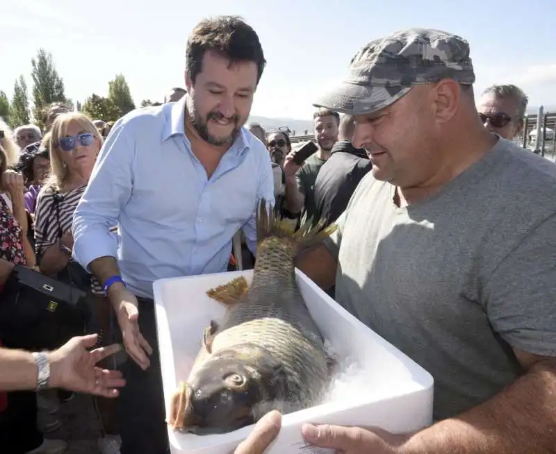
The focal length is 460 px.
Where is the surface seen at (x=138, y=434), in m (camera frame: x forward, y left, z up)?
(2.15, 0.66, -0.98)

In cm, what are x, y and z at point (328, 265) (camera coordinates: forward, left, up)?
(223, -25, -19)

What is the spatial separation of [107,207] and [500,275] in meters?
1.81

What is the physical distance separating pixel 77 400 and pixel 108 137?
279 centimetres

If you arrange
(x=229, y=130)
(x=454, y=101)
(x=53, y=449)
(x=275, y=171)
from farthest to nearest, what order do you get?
(x=275, y=171) → (x=53, y=449) → (x=229, y=130) → (x=454, y=101)

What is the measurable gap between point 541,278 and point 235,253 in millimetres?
1683

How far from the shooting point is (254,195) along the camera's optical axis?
2586mm

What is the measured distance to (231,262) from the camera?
2.79m

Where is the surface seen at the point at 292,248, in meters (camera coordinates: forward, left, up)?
(2.24, -0.07, -0.11)

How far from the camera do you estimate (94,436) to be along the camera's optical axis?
11.5ft

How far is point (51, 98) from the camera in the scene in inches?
1951

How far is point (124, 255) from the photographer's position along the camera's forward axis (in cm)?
247

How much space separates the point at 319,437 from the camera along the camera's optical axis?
96 cm

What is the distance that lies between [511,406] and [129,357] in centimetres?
169

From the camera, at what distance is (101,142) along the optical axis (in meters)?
4.09

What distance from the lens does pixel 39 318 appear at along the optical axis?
8.86ft

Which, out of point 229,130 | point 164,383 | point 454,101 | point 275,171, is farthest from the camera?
point 275,171

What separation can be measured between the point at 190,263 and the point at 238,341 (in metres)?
1.06

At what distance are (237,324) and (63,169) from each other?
281 centimetres

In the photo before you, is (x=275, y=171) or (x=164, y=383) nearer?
(x=164, y=383)

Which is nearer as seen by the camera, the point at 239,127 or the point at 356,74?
the point at 356,74

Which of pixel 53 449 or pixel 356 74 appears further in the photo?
pixel 53 449

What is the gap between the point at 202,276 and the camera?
1.99 meters
